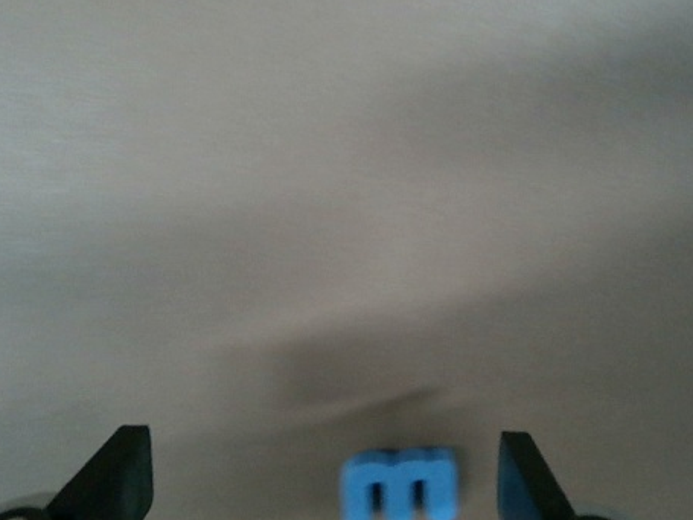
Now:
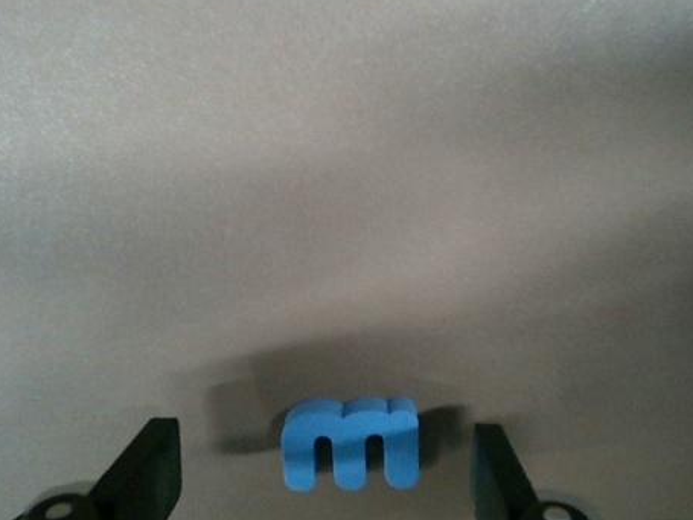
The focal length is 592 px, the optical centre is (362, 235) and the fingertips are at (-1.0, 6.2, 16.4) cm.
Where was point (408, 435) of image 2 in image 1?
[447, 477]
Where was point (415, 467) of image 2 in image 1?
[455, 503]
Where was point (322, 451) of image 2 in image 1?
[374, 494]
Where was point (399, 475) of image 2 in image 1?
[442, 511]
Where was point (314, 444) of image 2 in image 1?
[367, 489]
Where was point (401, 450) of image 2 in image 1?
[441, 490]
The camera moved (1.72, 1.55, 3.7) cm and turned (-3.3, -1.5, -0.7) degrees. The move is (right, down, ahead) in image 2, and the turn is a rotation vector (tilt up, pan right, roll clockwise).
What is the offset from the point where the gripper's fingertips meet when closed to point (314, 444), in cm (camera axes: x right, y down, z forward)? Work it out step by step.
In image 1: (367, 489)
Lens distortion: small
With the camera's turn undone = (367, 489) rotated by (3.3, 1.5, 0.7) degrees = (379, 450)
Parallax in x = 379 - 314 = 65 px
Pixels from centre = 379 - 362 = 17 px
Depth = (focal length * move right - pixels from centre * move ahead) / parallax = (592 * 1.72 - 17 * 3.7) / 65 = (1018.24 - 62.9) / 65 = 955.34 / 65 = 14.7 cm
Right of the camera = (x - centre x) * depth / focal length = (314 - 362) * 14.7 / 592 = -1.2 cm
Down from the camera = (y - centre y) * depth / focal length = (444 - 235) * 14.7 / 592 = 5.2 cm
From the fingertips = (right, down, depth) - fingertips = (-1.2, 5.2, 14.7) - (-1.0, 6.2, 16.4) = (-0.2, -1.0, -1.7) cm
Between the fingers? maybe
